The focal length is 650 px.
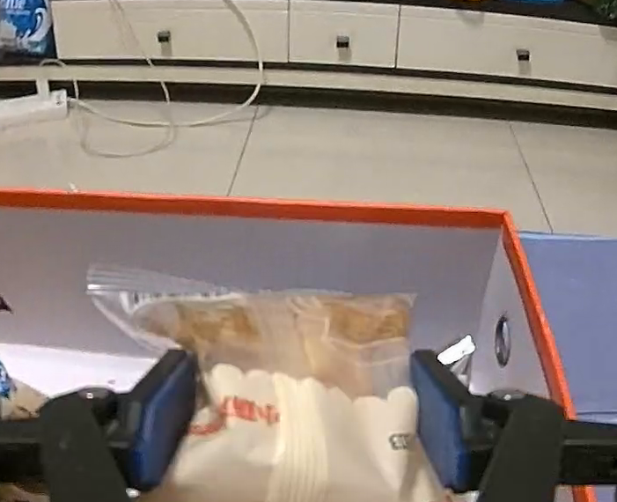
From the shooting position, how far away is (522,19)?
1.294 m

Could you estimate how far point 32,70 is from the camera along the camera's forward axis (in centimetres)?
144.3

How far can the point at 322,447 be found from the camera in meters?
0.113

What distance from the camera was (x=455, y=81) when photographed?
139.3cm

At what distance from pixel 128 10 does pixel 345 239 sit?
127.7 centimetres

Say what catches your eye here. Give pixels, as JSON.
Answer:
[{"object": "clear pastry bag", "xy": [289, 412]}]

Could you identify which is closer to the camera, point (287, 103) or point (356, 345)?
point (356, 345)

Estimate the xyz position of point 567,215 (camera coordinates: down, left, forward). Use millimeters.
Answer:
(-62, -483, 1162)

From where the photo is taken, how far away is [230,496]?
111 millimetres

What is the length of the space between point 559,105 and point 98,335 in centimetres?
138.3

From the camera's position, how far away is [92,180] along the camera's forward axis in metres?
1.227

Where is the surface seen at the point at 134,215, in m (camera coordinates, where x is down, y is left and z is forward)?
(-0.015, 0.073, 0.270)

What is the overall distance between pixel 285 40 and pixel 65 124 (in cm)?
53.2

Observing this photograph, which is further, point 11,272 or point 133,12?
point 133,12

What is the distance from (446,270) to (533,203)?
3.260 ft

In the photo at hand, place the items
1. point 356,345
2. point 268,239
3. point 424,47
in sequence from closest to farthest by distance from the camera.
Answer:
point 356,345 < point 268,239 < point 424,47

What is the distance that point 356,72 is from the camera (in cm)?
140.3

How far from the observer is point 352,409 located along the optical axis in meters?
0.122
